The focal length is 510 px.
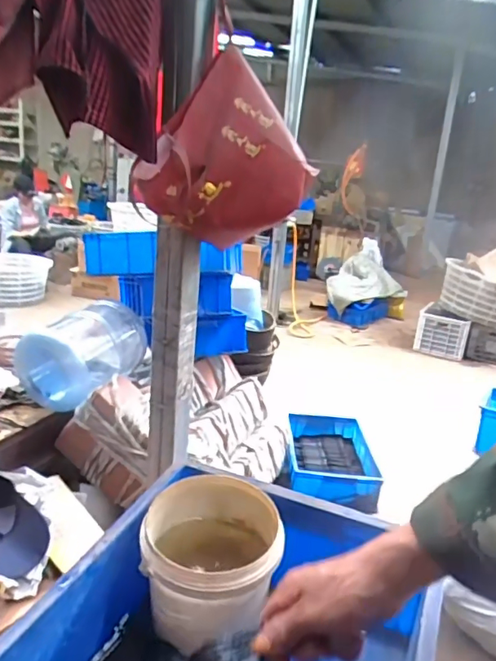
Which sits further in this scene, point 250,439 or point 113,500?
point 250,439

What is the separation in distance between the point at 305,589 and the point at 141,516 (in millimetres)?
239

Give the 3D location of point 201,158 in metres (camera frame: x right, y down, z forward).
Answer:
(-0.097, -0.361, 1.073)

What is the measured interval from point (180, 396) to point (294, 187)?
1.951ft

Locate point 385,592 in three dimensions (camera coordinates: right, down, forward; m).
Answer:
(0.108, 0.207, 0.402)

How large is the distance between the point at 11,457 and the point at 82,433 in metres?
0.21

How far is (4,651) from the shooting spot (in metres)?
0.43

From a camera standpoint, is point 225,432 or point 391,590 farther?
point 225,432

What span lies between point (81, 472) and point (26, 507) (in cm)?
42.6

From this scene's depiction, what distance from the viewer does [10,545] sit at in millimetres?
1216

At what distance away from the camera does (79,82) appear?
3.100 ft

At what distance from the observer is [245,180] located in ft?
3.57

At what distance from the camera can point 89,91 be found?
3.229 ft

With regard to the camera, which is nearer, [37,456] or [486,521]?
[486,521]

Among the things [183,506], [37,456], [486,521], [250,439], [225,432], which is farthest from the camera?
[250,439]

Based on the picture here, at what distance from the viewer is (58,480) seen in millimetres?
1467

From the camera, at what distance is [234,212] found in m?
1.11

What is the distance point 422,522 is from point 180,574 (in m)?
0.25

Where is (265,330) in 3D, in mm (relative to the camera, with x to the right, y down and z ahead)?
(93, 2, 2709)

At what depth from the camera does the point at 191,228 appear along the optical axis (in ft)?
3.75

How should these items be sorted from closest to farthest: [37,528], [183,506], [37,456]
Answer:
[183,506], [37,528], [37,456]

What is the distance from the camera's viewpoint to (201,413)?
1871 millimetres

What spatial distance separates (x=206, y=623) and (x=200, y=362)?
1506 mm
